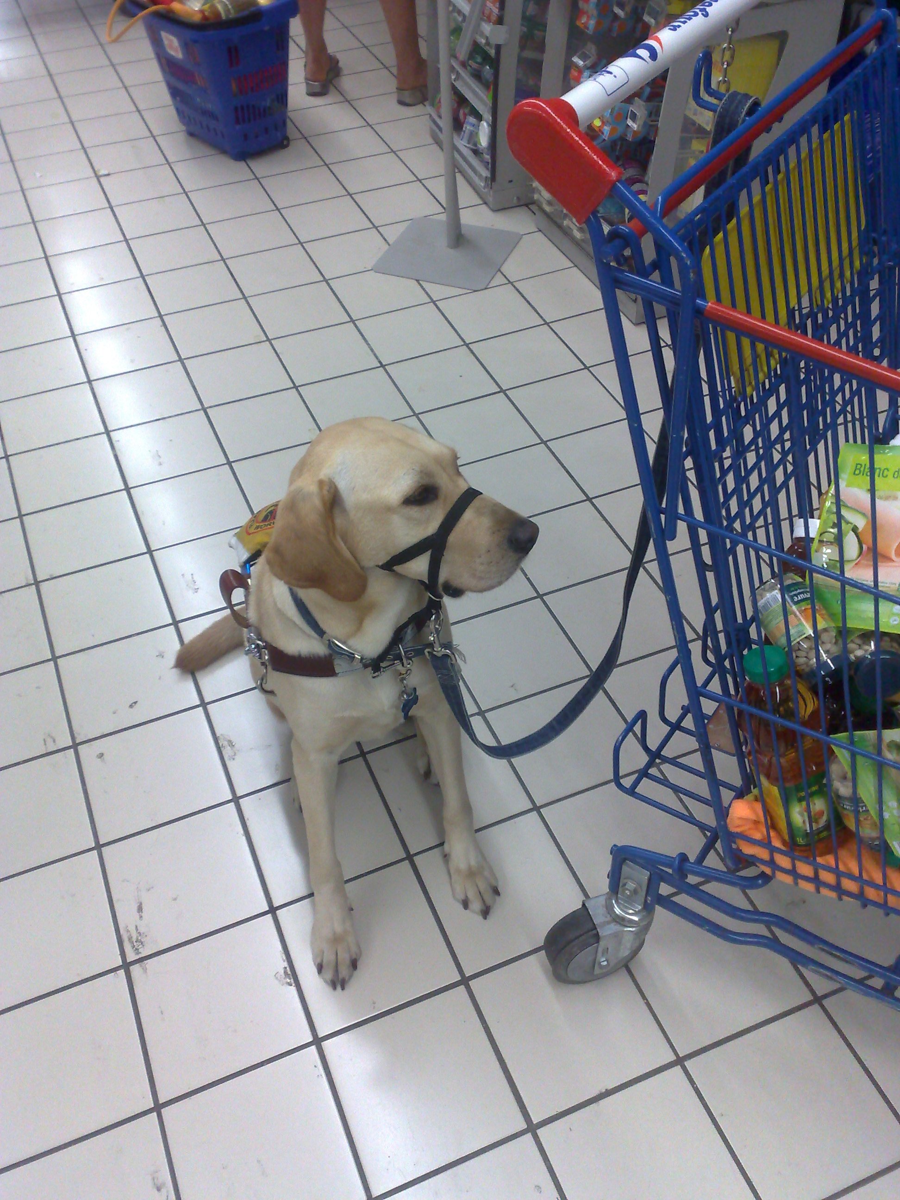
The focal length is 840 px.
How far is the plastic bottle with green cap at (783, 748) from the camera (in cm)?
103.8
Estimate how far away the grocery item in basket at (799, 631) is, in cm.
97.6
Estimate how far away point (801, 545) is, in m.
1.078
